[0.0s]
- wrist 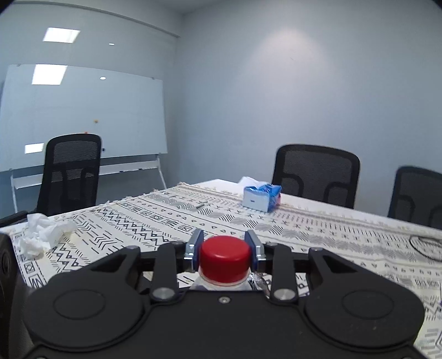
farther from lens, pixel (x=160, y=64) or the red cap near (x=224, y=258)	pixel (x=160, y=64)
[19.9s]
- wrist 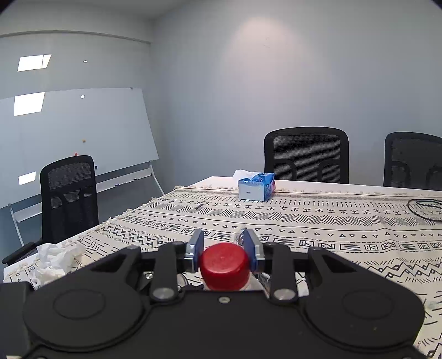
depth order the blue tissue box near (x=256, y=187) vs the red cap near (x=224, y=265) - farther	the blue tissue box
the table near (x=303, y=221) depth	0.55 metres
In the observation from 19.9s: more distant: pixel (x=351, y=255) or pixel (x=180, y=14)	pixel (x=180, y=14)
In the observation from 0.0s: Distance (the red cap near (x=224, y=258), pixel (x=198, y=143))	2.19 metres
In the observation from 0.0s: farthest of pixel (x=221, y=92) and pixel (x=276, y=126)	pixel (x=221, y=92)
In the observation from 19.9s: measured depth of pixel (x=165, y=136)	2.36 metres
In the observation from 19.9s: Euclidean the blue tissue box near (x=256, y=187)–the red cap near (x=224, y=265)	0.64 metres
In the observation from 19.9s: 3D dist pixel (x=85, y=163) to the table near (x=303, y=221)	0.98 metres
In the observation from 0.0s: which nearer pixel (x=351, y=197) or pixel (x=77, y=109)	pixel (x=351, y=197)
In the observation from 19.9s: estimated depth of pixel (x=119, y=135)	1.92 metres
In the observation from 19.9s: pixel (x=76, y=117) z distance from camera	1.52 metres
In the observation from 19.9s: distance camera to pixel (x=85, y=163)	0.85 metres
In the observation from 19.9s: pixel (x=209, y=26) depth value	1.76 metres
